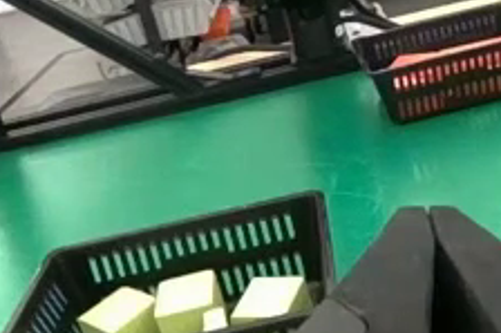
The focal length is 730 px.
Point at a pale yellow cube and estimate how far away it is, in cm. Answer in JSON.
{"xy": [269, 293], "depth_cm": 34.8}
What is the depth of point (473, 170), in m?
0.495
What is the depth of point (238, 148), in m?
0.620
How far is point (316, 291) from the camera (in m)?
0.374
